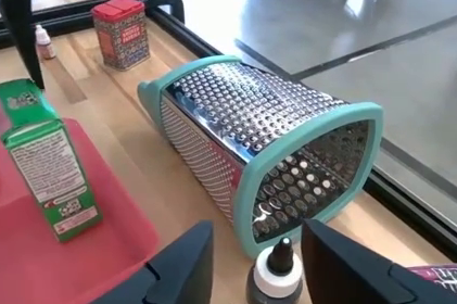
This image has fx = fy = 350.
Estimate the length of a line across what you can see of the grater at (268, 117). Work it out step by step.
Physical size: about 20.3 cm
Opposite edges: (225, 55), (336, 213)
Apparent size = sqrt((336 - 225)^2 + (213 - 55)^2) = 193 px
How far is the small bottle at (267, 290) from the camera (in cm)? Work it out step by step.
Physical size: about 3.2 cm
Opposite edges: (246, 282), (297, 302)
Apparent size = sqrt((297 - 246)^2 + (302 - 282)^2) = 55 px
Distance = focal length * physical size / apparent size = 350 * 3.2 / 55 = 20.4 cm
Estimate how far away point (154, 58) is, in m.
0.550
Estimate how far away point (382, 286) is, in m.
0.065
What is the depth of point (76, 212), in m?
0.296
